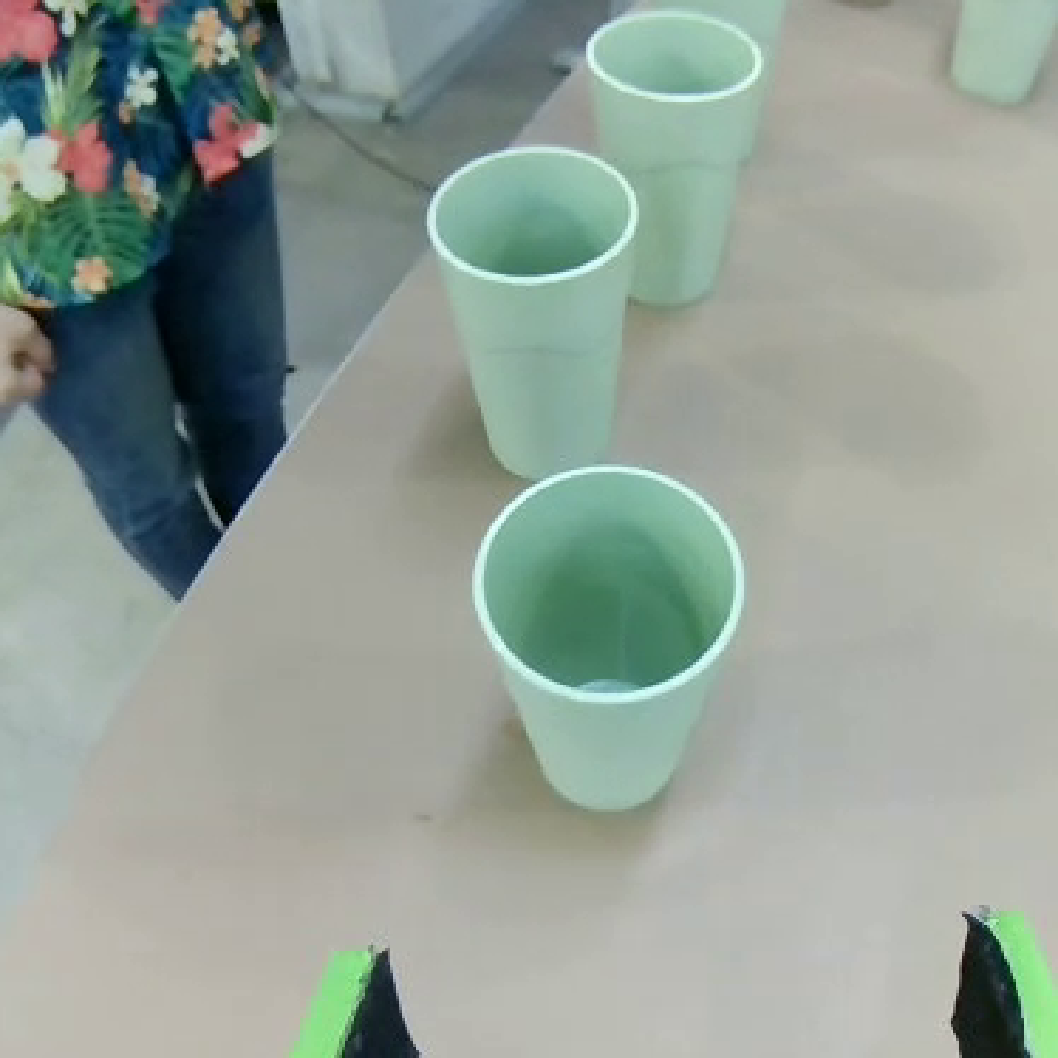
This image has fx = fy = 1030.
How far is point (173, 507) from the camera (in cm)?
106.2
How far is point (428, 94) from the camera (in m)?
2.102
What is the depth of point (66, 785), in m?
1.419
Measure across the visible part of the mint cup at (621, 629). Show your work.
True size ~ 8.5 cm
Endpoints: (504, 680), (743, 578)
Size in the image = sqrt((743 - 504)**2 + (680 - 578)**2) = 260 px
